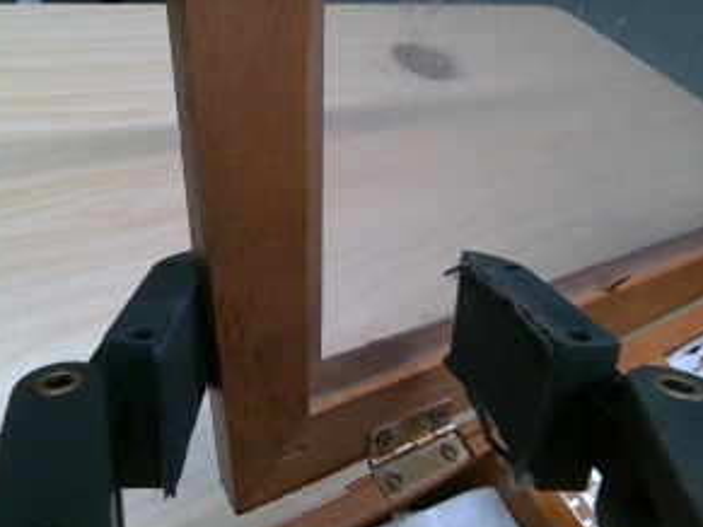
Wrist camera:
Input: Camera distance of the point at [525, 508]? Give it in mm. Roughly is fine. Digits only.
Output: 121
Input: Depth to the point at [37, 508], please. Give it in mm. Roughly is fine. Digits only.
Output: 47
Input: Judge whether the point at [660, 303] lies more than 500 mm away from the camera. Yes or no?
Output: No
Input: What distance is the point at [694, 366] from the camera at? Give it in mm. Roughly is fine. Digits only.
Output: 185
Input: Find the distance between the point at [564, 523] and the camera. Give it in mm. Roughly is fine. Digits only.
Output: 119
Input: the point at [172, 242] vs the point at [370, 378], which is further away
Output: point at [172, 242]
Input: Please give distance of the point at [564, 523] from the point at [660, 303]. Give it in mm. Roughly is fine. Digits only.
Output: 98
